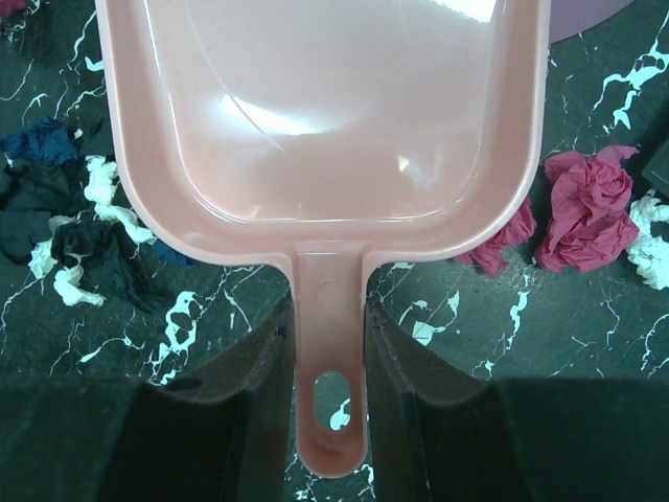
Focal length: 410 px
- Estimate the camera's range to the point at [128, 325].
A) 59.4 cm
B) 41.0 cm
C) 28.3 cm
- C)
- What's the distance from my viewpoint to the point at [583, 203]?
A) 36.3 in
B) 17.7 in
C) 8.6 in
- C)
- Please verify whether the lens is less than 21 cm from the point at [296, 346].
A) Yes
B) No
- A)
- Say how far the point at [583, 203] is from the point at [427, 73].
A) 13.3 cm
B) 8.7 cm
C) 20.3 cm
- A)
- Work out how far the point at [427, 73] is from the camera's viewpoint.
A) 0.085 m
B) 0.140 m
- B)
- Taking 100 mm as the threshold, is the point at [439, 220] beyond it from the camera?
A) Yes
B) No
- A)
